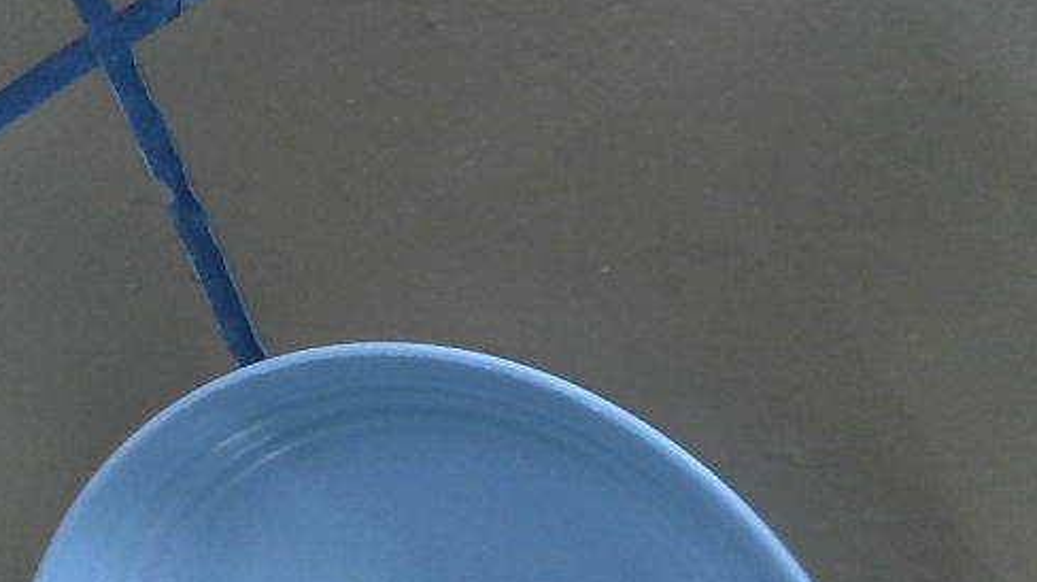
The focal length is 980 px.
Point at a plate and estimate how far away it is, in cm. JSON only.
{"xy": [353, 538], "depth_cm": 22.4}
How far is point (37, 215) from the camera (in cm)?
25.5
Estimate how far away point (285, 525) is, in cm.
22.7
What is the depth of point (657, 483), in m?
0.197
